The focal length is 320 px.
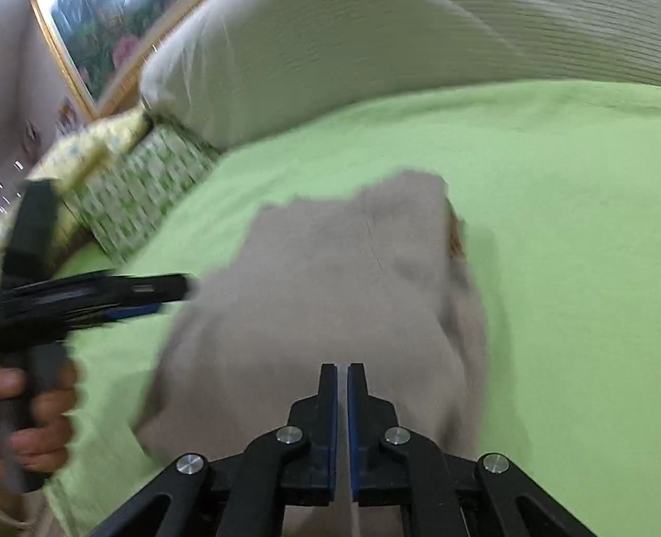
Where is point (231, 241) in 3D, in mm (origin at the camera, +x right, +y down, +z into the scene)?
(-127, -36, 401)

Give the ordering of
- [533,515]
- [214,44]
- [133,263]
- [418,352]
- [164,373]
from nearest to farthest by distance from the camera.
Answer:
[533,515] → [418,352] → [164,373] → [214,44] → [133,263]

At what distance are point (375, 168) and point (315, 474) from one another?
357mm

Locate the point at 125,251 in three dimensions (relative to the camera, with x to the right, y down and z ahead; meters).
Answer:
(-0.438, -0.045, 0.587)

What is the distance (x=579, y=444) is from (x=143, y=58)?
123.7 cm

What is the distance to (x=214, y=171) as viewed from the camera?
0.629 meters

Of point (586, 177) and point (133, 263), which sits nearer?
point (586, 177)

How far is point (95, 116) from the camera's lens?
41.03 inches

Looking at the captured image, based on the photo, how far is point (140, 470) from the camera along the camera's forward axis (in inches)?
7.21

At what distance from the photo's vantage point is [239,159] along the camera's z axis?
592mm

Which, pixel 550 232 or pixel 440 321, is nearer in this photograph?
pixel 440 321

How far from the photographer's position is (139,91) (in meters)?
0.611

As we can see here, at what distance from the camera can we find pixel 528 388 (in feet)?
0.430

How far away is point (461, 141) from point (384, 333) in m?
0.294

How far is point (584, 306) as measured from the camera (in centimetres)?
14.6

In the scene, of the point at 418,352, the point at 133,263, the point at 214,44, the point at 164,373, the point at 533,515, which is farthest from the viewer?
the point at 133,263

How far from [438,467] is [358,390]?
0.141 feet

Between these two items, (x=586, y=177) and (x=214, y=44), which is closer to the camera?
(x=586, y=177)

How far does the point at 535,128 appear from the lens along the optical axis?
0.298 m

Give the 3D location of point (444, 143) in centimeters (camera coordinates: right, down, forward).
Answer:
(13.5, -15.2, 35.0)

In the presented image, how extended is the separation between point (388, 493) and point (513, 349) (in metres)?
0.127

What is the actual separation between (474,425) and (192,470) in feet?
0.391

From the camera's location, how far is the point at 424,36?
0.353 meters
